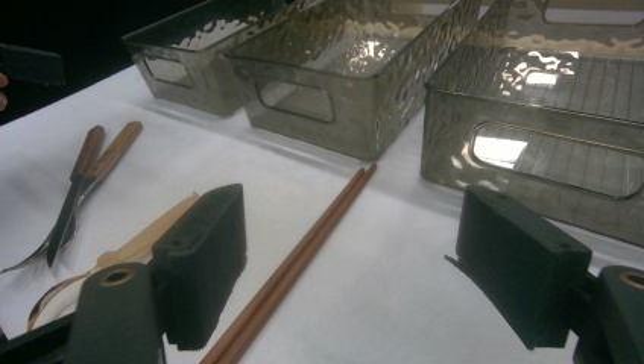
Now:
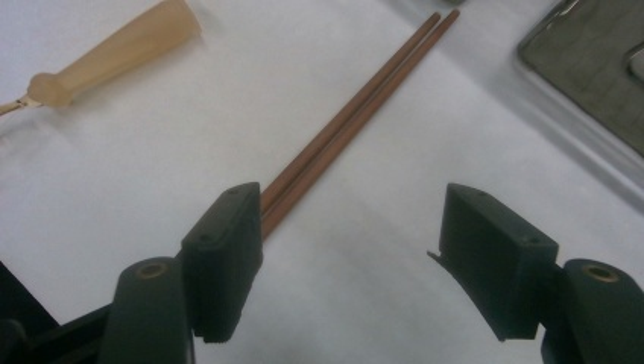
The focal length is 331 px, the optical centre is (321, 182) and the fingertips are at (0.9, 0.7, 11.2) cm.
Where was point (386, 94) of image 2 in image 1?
[336, 220]
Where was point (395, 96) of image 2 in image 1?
[343, 220]
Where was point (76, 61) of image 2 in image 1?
[130, 240]
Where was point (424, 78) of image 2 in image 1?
[361, 205]
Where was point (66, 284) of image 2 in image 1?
out of view
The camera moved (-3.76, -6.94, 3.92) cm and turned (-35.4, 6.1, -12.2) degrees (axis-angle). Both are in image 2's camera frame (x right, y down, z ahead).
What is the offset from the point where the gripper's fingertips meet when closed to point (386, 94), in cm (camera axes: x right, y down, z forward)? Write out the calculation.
Same point in image 1: (336, 220)
Lens distortion: small
With the camera's turn undone = (336, 220) rotated by (35.4, -6.1, 12.2) degrees = (314, 0)
Shift in y = 0 - 94 = -94 px
Pixels from centre = 0 - 182 = -182 px
Depth = (focal length · move down - pixels from centre · move ahead) / shift = (331 · (-6.94) - (-182) · 3.92) / (-94) = (-2297.14 - (-713.44)) / (-94) = -1583.7 / (-94) = 16.8 cm
Right of the camera = (x - centre x) · depth / focal length = (386 - 321) · 16.8 / 331 = 3.3 cm
Down from the camera = (y - centre y) · depth / focal length = (94 - 182) · 16.8 / 331 = -4.5 cm
From the fingertips = (right, down, depth) - fingertips = (3.3, -4.5, 16.8) - (0.9, 0.7, 11.2) = (2.4, -5.2, 5.6) cm
Is that point where the fingertips would close? no
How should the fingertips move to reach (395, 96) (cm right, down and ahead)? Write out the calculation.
Same point in image 1: (343, 220)
Lens distortion: small
With the camera's turn undone = (343, 220) rotated by (35.4, -6.1, 12.2) degrees = (322, 2)
Shift in y = 2 - 96 = -94 px
Pixels from centre = 2 - 182 = -180 px
Depth = (focal length · move down - pixels from centre · move ahead) / shift = (331 · (-6.94) - (-180) · 3.92) / (-94) = (-2297.14 - (-705.6)) / (-94) = -1591.54 / (-94) = 16.9 cm
Right of the camera = (x - centre x) · depth / focal length = (395 - 321) · 16.9 / 331 = 3.8 cm
Down from the camera = (y - centre y) · depth / focal length = (96 - 182) · 16.9 / 331 = -4.4 cm
From the fingertips = (right, down, depth) - fingertips = (3.8, -4.4, 16.9) - (0.9, 0.7, 11.2) = (2.9, -5.1, 5.7) cm
Is that point where the fingertips would close? no
